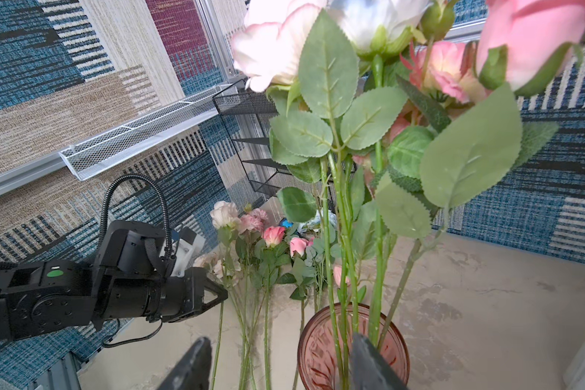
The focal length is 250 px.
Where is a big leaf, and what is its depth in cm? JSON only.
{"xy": [470, 156], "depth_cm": 14.6}
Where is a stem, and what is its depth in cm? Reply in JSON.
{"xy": [220, 336], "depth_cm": 54.4}
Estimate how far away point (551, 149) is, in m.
0.414
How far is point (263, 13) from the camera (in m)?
0.183
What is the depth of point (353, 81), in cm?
17.4
